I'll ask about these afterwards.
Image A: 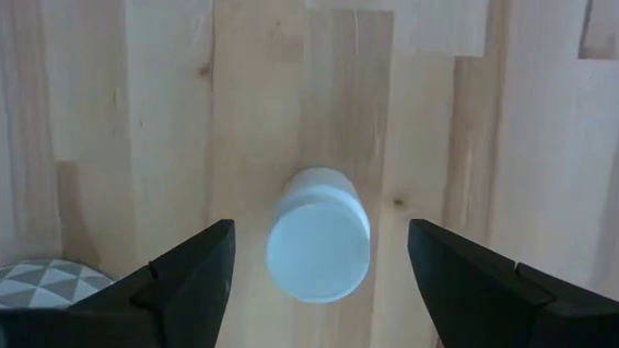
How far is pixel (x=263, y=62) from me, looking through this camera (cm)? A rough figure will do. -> 18 cm
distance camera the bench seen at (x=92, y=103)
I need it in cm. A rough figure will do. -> 18 cm
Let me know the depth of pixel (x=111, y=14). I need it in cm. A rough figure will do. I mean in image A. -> 18 cm
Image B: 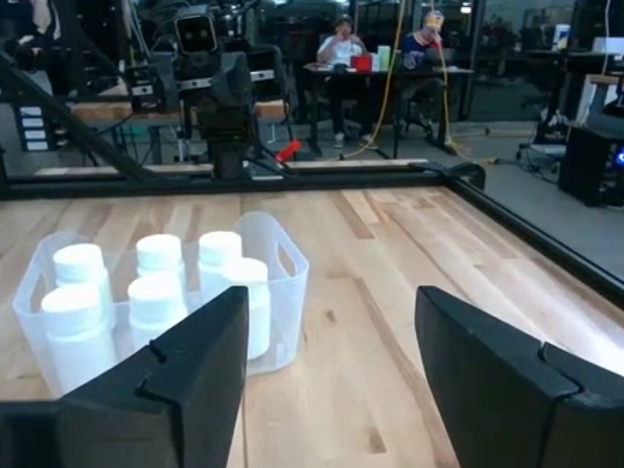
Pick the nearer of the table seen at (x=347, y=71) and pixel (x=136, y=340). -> pixel (x=136, y=340)
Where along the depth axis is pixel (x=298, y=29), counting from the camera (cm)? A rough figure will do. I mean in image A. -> 18 cm
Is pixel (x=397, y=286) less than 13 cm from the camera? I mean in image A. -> no
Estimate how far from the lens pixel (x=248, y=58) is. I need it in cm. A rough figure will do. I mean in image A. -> 18 cm
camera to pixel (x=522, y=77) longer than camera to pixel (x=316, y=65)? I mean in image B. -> yes
